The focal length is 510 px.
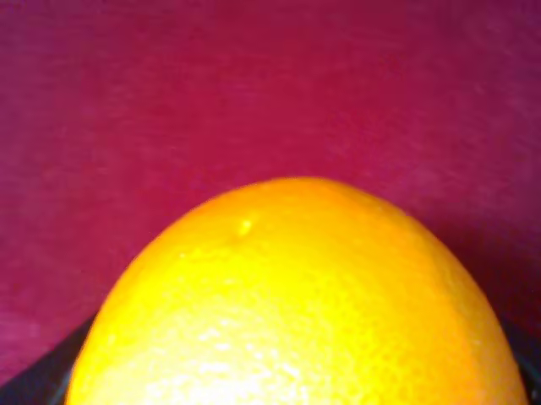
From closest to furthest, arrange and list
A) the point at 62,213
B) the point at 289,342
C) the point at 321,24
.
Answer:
1. the point at 289,342
2. the point at 321,24
3. the point at 62,213

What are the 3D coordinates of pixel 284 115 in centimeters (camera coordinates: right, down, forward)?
(0.5, -4.0, 23.1)

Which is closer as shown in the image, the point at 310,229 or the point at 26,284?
the point at 310,229

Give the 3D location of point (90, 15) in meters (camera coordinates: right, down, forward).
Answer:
(-0.080, -0.082, 0.228)

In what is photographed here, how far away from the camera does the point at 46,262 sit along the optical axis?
25.9 cm

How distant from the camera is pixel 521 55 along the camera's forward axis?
0.708 ft

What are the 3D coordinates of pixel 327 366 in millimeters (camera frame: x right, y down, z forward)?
(7, 20, 63)

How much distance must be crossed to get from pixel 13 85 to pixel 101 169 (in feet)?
0.176

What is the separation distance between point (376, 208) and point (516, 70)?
0.558ft

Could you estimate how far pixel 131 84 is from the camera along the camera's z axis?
233 mm

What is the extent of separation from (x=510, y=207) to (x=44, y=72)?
0.218 m

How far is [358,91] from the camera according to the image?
22.6cm

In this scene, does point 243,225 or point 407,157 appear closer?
point 243,225

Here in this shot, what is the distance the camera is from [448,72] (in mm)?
220

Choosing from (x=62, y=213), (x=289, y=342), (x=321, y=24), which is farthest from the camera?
(x=62, y=213)

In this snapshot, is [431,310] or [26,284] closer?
[431,310]

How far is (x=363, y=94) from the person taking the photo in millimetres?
226

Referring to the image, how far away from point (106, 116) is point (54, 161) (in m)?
0.035

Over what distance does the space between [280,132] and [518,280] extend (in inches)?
5.10

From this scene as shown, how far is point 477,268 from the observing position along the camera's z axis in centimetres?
24.0

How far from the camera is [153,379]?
0.065m

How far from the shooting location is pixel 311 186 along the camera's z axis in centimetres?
8.6

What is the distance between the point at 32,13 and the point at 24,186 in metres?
0.080
